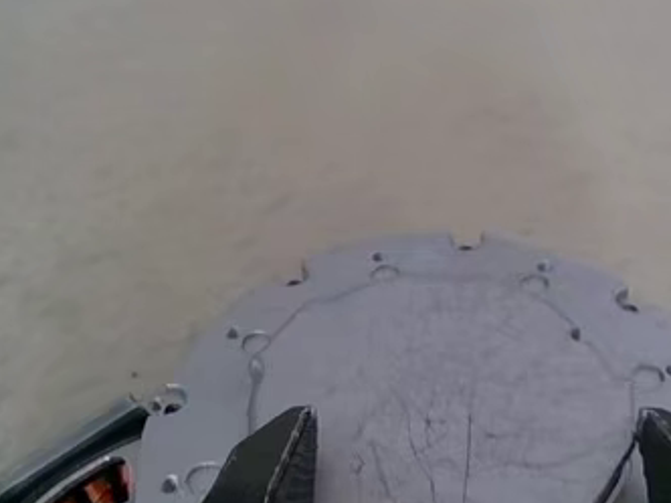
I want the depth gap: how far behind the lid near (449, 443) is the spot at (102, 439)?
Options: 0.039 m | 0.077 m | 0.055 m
0.055 m
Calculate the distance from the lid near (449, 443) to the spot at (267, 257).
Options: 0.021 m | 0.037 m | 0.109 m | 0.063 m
0.109 m
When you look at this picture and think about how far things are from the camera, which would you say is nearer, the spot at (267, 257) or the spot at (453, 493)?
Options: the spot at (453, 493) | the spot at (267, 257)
the spot at (453, 493)
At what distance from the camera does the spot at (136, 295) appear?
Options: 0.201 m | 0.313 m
0.201 m
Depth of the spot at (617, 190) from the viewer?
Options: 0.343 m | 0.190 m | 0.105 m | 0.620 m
0.190 m
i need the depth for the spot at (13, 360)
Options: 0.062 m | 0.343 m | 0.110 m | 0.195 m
0.195 m
